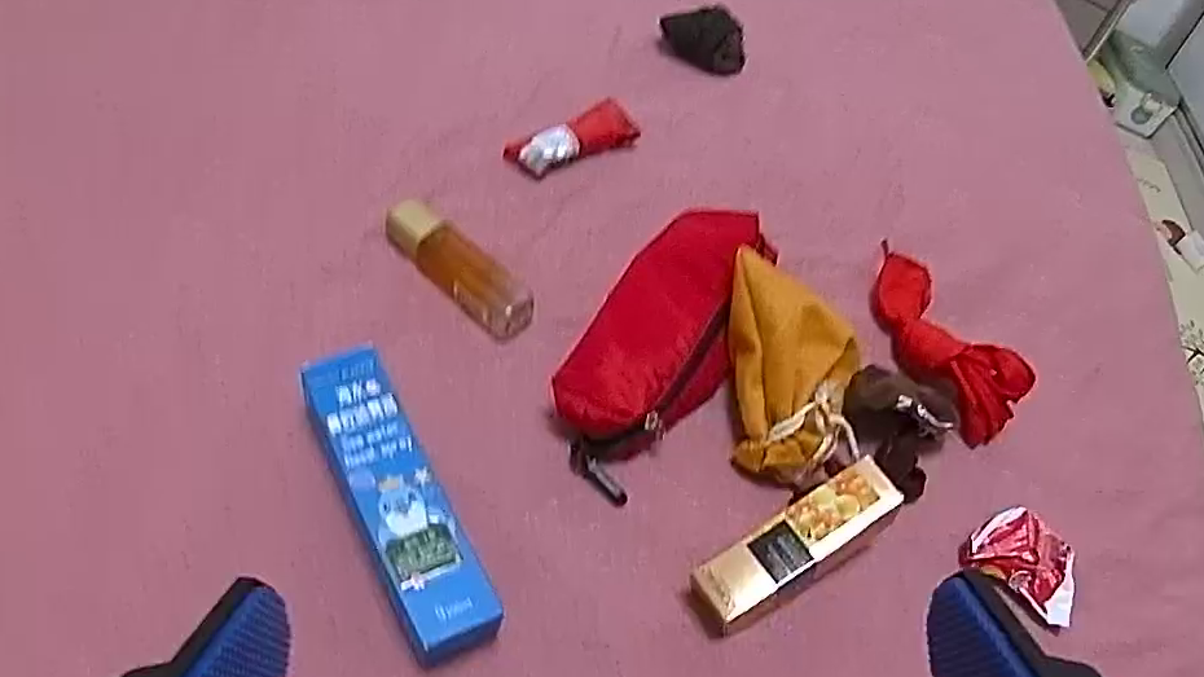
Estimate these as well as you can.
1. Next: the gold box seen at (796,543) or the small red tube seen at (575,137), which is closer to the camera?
The gold box
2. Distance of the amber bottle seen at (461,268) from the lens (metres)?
0.512 metres
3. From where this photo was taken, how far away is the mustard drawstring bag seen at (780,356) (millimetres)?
472 millimetres
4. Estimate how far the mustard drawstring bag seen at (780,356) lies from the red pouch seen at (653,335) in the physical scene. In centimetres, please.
7.7 centimetres
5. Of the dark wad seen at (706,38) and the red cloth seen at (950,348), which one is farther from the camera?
The dark wad
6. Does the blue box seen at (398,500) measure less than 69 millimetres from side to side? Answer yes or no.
Yes
